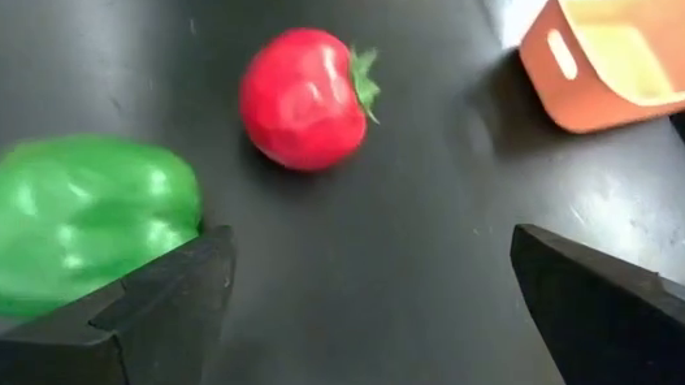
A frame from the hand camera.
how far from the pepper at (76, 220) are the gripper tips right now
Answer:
10.8 cm
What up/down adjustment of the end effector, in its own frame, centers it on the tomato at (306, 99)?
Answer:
Up by 2.1 cm
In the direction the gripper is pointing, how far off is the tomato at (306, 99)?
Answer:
9.3 cm
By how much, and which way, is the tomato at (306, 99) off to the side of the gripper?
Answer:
Left by 2.8 cm
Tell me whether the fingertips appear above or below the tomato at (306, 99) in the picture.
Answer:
Below
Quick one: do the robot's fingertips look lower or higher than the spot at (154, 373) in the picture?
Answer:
Higher
